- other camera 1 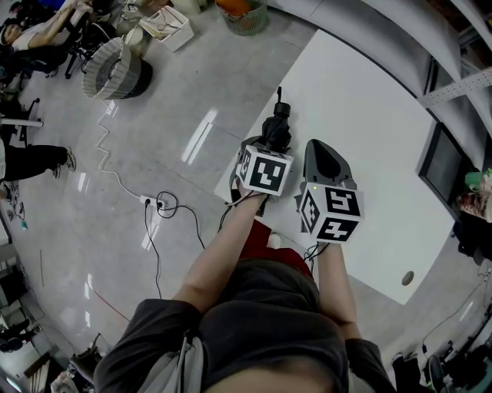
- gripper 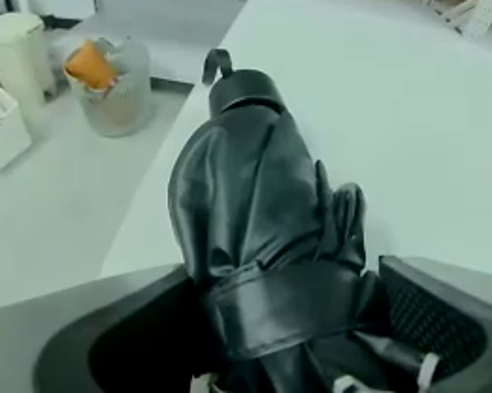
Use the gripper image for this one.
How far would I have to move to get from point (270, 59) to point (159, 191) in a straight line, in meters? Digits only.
0.162
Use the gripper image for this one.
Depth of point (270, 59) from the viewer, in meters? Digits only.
0.235
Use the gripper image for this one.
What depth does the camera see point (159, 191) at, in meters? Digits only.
0.150
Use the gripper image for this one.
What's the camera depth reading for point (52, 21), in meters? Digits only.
1.588
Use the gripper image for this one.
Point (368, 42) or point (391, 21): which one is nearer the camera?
point (368, 42)
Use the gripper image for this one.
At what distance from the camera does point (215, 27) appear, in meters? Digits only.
1.396
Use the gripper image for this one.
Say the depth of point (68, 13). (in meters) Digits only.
1.524
